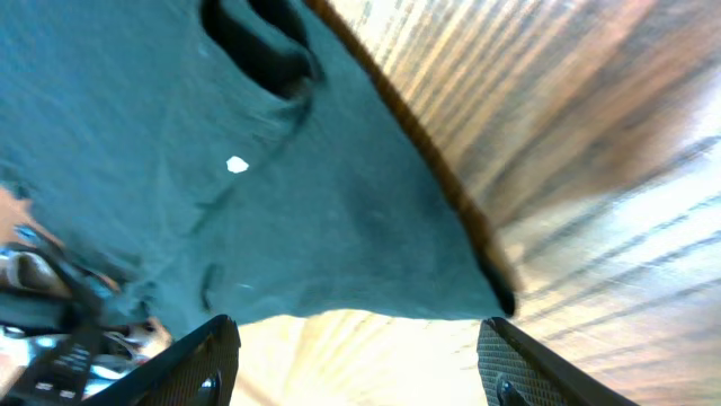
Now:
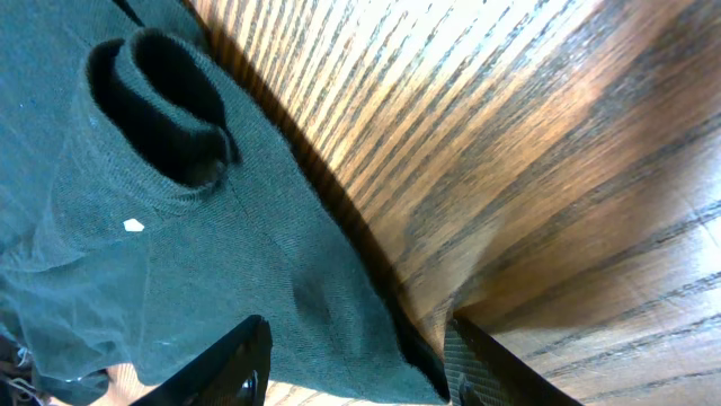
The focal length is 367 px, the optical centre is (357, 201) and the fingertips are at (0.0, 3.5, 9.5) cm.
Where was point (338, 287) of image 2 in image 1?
[414, 208]
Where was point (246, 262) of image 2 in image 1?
[326, 196]
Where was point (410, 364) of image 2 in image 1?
[482, 275]
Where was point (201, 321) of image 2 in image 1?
[278, 262]
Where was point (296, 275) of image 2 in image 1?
[373, 203]
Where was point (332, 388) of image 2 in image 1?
[407, 307]
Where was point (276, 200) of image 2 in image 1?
[358, 129]
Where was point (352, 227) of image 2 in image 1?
[426, 151]
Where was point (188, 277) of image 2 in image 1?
[271, 218]
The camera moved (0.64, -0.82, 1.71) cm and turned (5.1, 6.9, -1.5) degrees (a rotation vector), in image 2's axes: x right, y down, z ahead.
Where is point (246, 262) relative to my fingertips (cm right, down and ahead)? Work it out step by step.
Same point in image 1: (326, 196)
Lens distortion: small
With the camera's turn undone = (326, 196) rotated by (-5.1, -6.9, 1.5) degrees = (280, 228)
Shift in x = 280 - 246 = 34 px
Pixels from centre = 280 - 357 = -77 px
Depth = (focal length * move right - pixels from centre * move ahead) / shift = (367 * 0.64 - (-77) * 1.71) / 34 = (234.88 - (-131.67)) / 34 = 366.55 / 34 = 10.8 cm
Right of the camera = (x - centre x) * depth / focal length = (246 - 357) * 10.8 / 367 = -3.3 cm
Down from the camera = (y - centre y) * depth / focal length = (262 - 201) * 10.8 / 367 = 1.8 cm
From the fingertips = (right, down, depth) - fingertips = (-3.3, 1.8, 10.8) - (0.0, 3.5, 9.5) = (-3.3, -1.7, 1.3) cm
If I closed now, would that point be between the fingertips? no
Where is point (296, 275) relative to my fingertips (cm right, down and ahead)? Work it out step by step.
Same point in image 1: (373, 203)
Lens distortion: small
With the camera's turn undone = (373, 203) rotated by (-5.1, -6.9, 1.5) degrees = (328, 236)
Shift in y = 236 - 275 = -39 px
Pixels from centre = 236 - 201 = 35 px
Depth = (focal length * move down - pixels from centre * move ahead) / shift = (367 * (-0.82) - 35 * 1.71) / (-39) = (-300.94 - 59.85) / (-39) = -360.79 / (-39) = 9.3 cm
Right of the camera = (x - centre x) * depth / focal length = (296 - 357) * 9.3 / 367 = -1.5 cm
Down from the camera = (y - centre y) * depth / focal length = (275 - 201) * 9.3 / 367 = 1.9 cm
From the fingertips = (right, down, depth) - fingertips = (-1.5, 1.9, 9.3) - (0.0, 3.5, 9.5) = (-1.5, -1.6, -0.2) cm
If I closed now, would that point be between the fingertips? maybe
